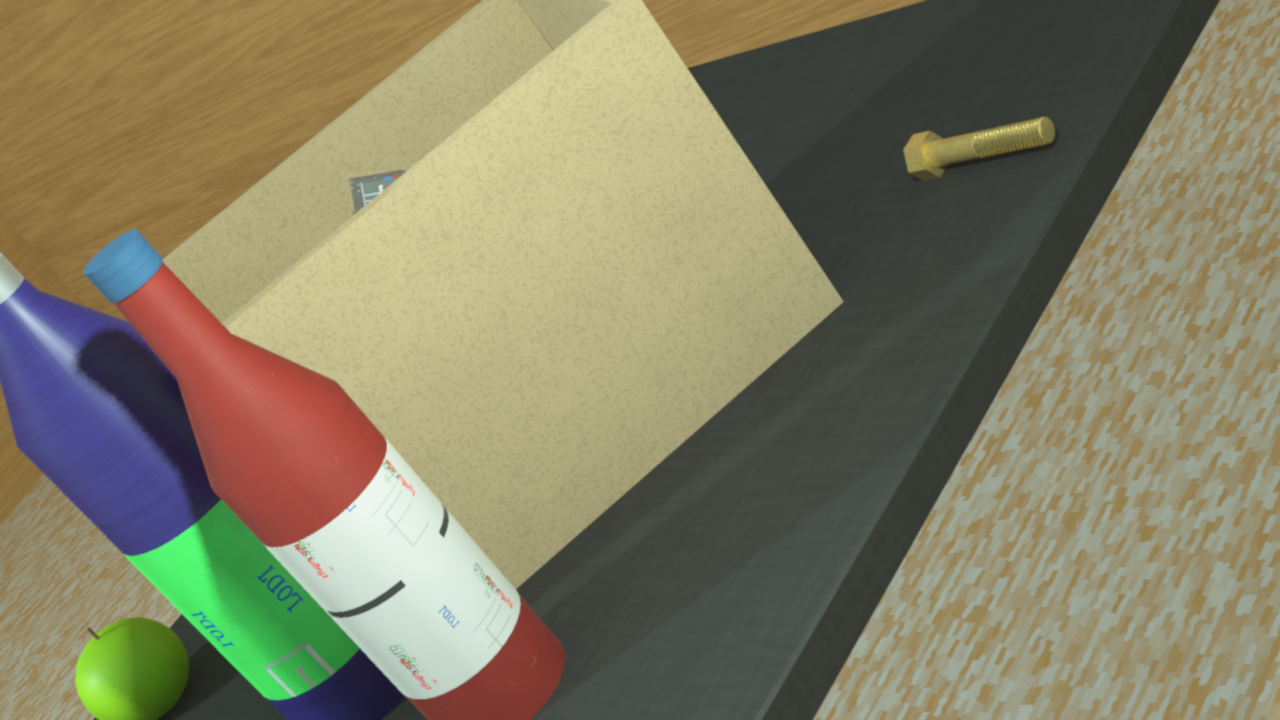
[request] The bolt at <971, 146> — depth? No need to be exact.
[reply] Around 1026 mm.
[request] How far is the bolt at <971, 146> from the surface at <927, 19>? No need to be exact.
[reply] Around 255 mm.
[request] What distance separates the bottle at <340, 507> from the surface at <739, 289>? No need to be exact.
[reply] Around 283 mm.
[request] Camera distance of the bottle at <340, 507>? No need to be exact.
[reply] Around 801 mm.
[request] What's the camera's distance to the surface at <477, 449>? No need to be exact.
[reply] Around 942 mm.
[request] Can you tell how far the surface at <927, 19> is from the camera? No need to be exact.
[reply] Around 1251 mm.
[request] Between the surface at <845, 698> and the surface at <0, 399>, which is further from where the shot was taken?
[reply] The surface at <0, 399>.
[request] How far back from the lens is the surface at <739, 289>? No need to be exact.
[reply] Around 979 mm.
